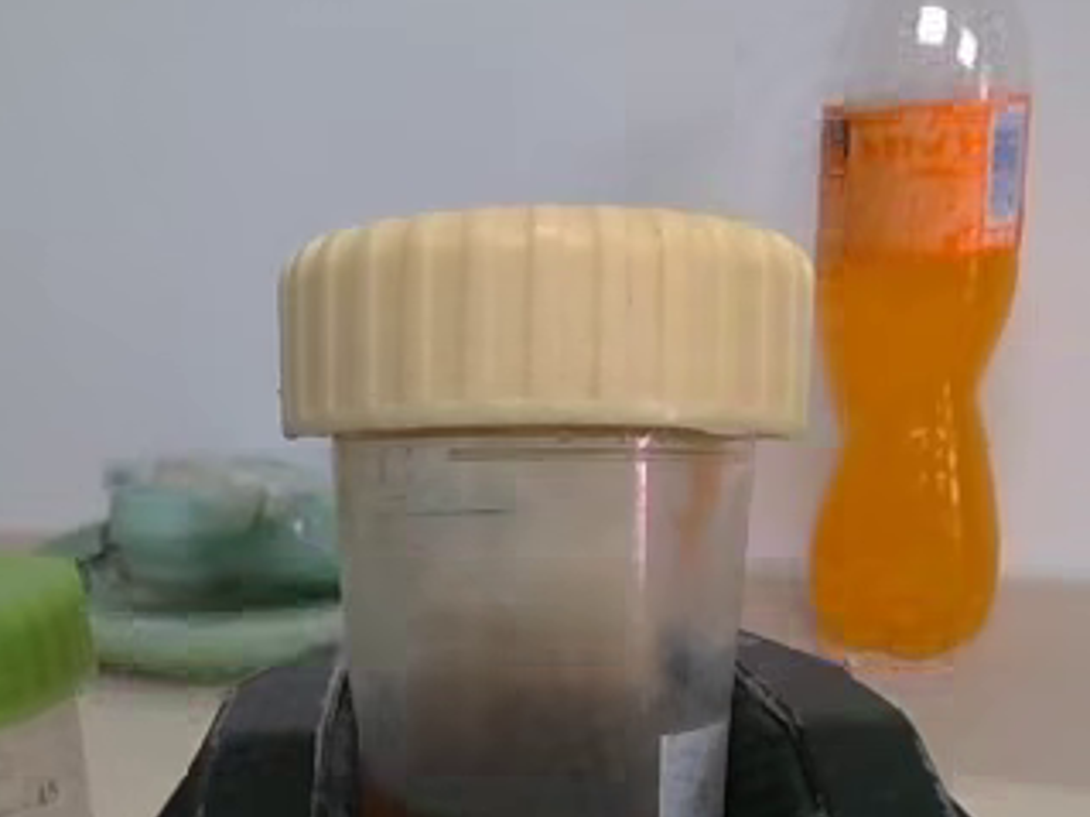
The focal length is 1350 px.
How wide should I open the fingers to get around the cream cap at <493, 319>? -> 1.1 centimetres
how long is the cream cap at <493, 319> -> 3.1 centimetres
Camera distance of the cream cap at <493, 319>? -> 7.1 centimetres
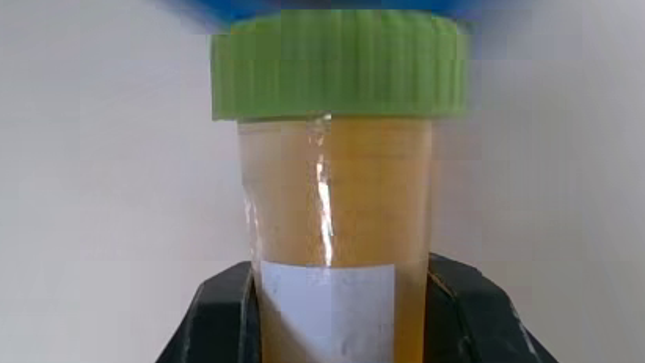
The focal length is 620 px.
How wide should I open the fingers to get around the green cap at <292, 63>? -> 1.2 centimetres
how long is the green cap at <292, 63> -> 3.2 centimetres
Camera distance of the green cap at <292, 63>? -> 7.1 centimetres
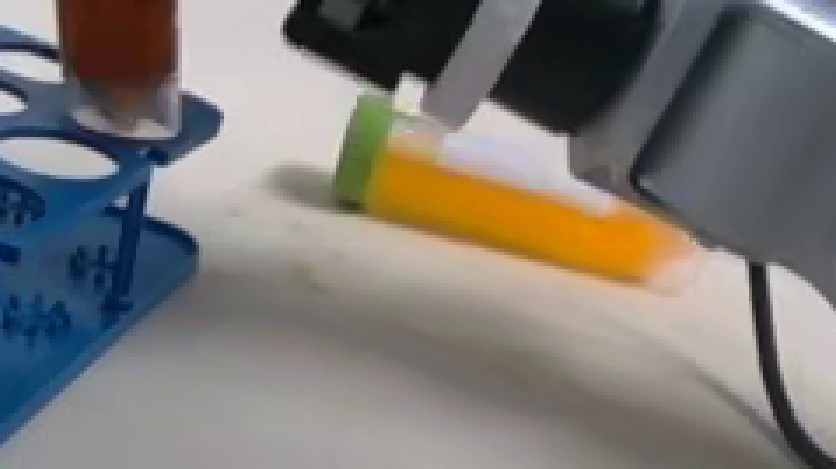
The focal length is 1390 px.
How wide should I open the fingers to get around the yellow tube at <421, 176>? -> 2.7 centimetres
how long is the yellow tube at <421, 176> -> 10.9 centimetres
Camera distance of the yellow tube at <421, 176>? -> 42.4 centimetres
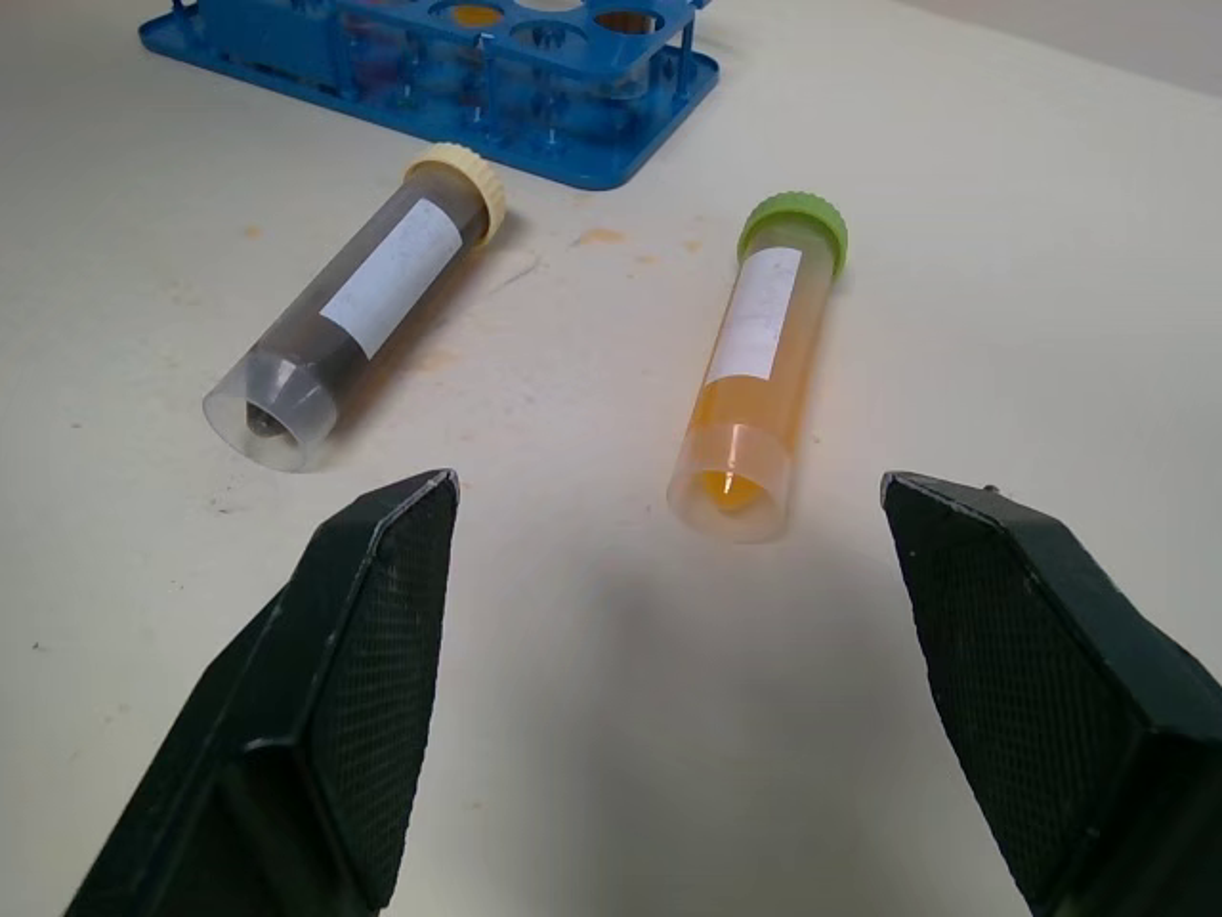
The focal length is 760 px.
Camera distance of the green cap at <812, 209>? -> 24.2 centimetres
